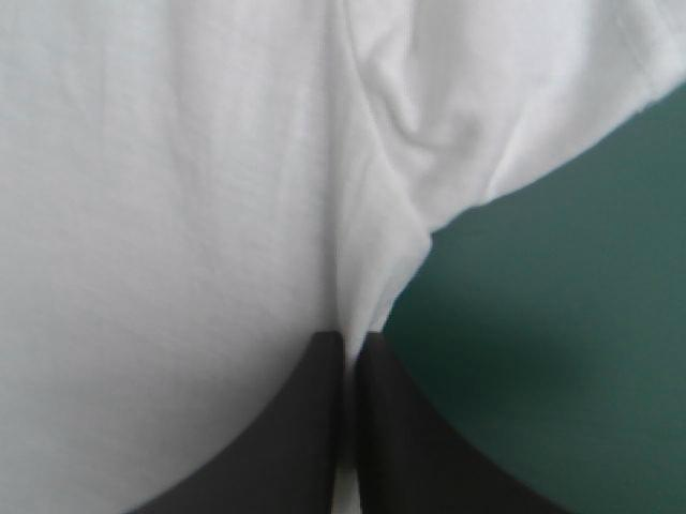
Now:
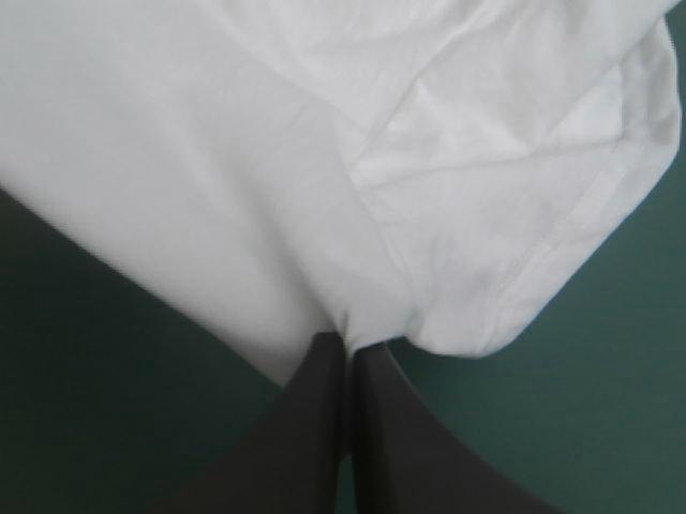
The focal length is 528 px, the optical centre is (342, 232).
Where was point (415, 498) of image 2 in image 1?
on the gripper
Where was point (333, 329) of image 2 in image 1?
moved
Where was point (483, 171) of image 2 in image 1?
out of view
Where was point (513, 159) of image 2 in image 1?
out of view
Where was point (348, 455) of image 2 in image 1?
on the gripper
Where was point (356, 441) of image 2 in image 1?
on the gripper
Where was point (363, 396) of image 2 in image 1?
on the gripper
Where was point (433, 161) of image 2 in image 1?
out of view
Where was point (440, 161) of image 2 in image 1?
out of view
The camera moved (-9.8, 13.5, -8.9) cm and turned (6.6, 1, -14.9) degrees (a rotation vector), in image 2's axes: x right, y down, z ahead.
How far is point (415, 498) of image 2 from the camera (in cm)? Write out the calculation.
In image 1: it moves with the camera, so can't triangulate
Estimated depth: about 6.2 cm
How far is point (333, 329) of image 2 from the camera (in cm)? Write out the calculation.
In image 1: it moved, so can't triangulate
Estimated depth: about 13.5 cm
